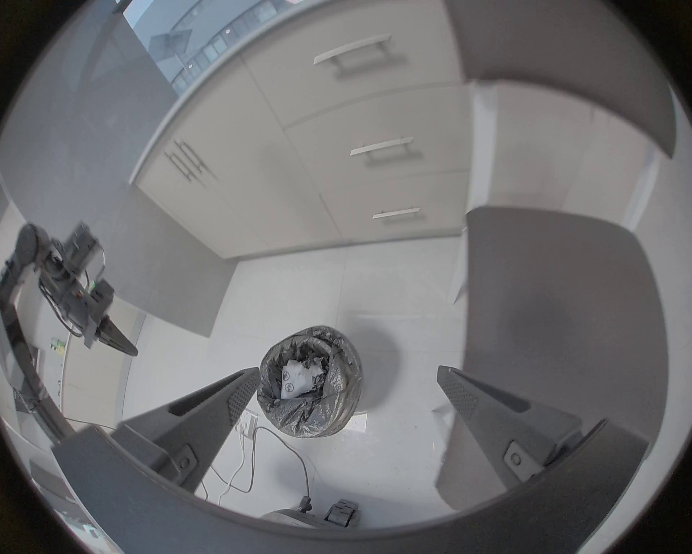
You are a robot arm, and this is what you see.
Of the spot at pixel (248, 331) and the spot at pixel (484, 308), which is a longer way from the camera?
The spot at pixel (248, 331).
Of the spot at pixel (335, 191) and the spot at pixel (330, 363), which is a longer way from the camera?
The spot at pixel (335, 191).
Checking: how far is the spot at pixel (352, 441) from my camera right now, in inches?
18.4 inches.
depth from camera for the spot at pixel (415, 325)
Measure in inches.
23.4 inches.
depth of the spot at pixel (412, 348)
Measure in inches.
22.1 inches.
